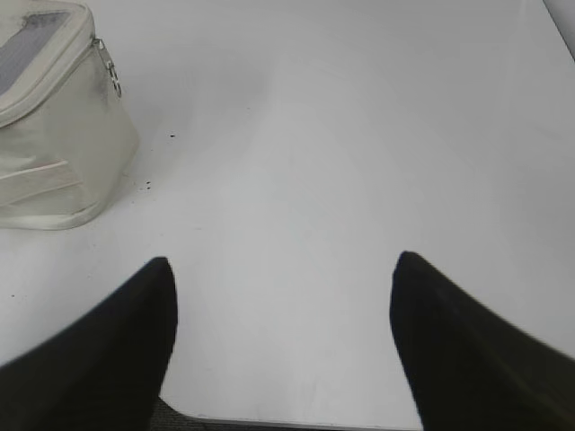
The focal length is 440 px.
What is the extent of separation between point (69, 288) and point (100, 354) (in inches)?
12.41

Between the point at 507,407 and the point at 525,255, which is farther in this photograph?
the point at 525,255

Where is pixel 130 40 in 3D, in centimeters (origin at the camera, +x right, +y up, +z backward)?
(-19.7, 19.6, -55.0)

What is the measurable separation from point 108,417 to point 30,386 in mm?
18

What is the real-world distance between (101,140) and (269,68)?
0.736 feet

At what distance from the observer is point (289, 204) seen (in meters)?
0.398

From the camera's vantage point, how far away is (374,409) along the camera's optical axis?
29.6 centimetres

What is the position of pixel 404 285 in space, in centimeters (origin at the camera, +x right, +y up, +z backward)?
(2.8, -2.1, -10.8)

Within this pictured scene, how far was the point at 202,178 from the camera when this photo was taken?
0.417 meters

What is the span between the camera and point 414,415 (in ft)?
0.963

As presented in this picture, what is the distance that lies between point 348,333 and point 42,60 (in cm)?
28.8

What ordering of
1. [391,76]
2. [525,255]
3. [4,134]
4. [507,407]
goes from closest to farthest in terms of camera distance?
[507,407] → [4,134] → [525,255] → [391,76]

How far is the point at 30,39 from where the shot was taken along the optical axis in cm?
32.1

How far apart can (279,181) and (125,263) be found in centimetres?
15.2

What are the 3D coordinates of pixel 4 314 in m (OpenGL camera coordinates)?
(-0.219, -0.089, -0.341)

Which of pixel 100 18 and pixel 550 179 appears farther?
pixel 100 18

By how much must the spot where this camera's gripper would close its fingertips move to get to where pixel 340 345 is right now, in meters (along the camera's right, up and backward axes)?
(0.039, -0.081, -0.200)

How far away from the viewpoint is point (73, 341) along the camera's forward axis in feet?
0.260

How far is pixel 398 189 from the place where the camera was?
0.404m

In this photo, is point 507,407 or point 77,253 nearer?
point 507,407

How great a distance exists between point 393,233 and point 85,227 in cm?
26.7

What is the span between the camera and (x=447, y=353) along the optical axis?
86mm

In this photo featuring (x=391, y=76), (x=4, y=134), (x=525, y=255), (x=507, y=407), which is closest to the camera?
(x=507, y=407)

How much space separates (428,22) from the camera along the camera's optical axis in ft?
1.836

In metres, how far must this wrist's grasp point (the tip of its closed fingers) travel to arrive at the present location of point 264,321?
0.223

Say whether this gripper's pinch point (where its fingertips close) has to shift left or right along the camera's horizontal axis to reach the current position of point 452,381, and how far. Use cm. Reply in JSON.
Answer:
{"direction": "right", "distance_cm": 3.2}

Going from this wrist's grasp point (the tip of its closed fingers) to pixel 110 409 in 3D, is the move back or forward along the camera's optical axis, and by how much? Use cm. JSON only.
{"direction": "back", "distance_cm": 4.1}
